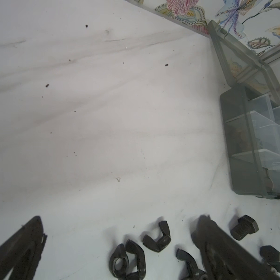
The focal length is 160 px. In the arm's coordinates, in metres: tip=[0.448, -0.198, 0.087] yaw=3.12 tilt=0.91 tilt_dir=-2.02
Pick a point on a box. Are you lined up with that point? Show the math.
Box: pixel (242, 149)
Spot straight below the gripper: (85, 212)
Offset right in the image ≈ 0.259 m
Offset up in the image ≈ 0.083 m
Image right, in the arm's axes = (cos(yaw), sin(yaw)) = (cos(3.12), sin(3.12)) = (-1.000, 0.022)
Image up, in the arm's axes = (-sin(yaw), cos(yaw)) = (-0.022, -1.000)
Move = offset right * image right + offset up * image up = 0.259 * (-1.000, 0.022) + 0.083 * (-0.022, -1.000) = (-0.261, -0.077) m
Target = tip + move = (0.448, -0.198) + (-0.261, -0.077) = (0.187, -0.275) m
Length of the move = sqrt((-0.261)^2 + (-0.077)^2) = 0.272 m
Lined up (within 0.02 m)? 0.272 >= 0.02, so no
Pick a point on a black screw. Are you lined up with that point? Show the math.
Black screw: pixel (244, 226)
Spot straight below the gripper: (85, 212)
Offset right in the image ≈ 0.246 m
Offset up in the image ≈ -0.030 m
Image right, in the arm's axes = (cos(yaw), sin(yaw)) = (cos(3.12), sin(3.12)) = (-1.000, 0.022)
Image up, in the arm's axes = (-sin(yaw), cos(yaw)) = (-0.022, -1.000)
Move = offset right * image right + offset up * image up = 0.246 * (-1.000, 0.022) + (-0.030) * (-0.022, -1.000) = (-0.245, 0.035) m
Target = tip + move = (0.448, -0.198) + (-0.245, 0.035) = (0.203, -0.163) m
Length of the move = sqrt((-0.245)^2 + 0.035^2) = 0.247 m
Lined up (within 0.02 m)? 0.247 >= 0.02, so no
